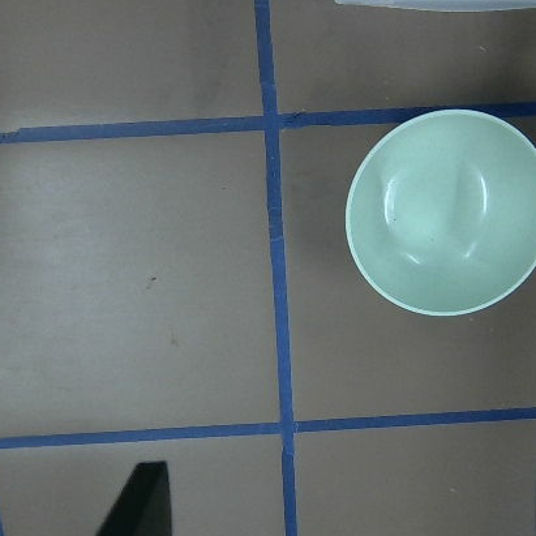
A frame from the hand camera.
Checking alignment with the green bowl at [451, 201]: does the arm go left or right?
Right.
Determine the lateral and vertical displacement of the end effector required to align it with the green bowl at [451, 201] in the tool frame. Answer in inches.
3.7 in to the right / 2.5 in up.
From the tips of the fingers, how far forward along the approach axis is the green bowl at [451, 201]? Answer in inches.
11.4 in.
